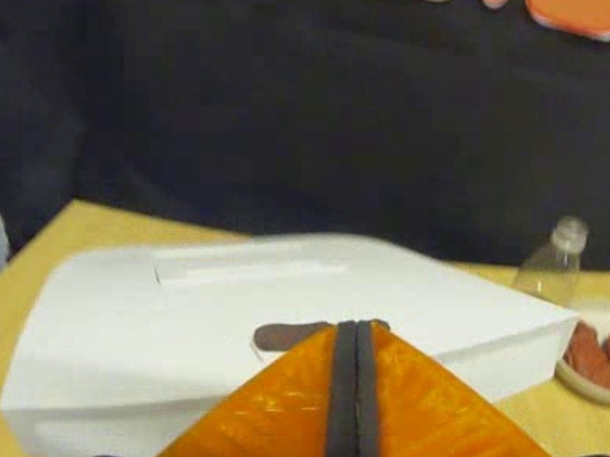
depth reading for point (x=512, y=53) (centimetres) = 54.1
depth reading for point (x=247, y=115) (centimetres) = 67.0
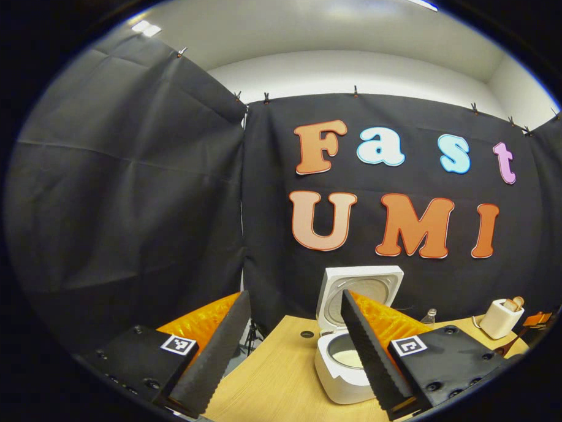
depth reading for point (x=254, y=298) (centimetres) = 102.5
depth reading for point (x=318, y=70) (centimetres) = 98.8
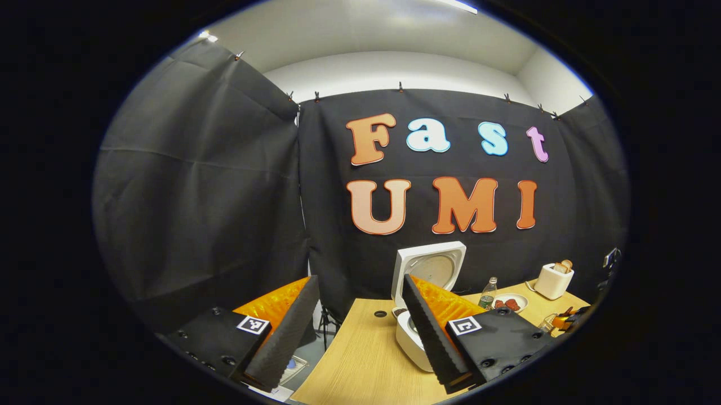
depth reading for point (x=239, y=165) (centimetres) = 55.1
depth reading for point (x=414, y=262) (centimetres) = 44.1
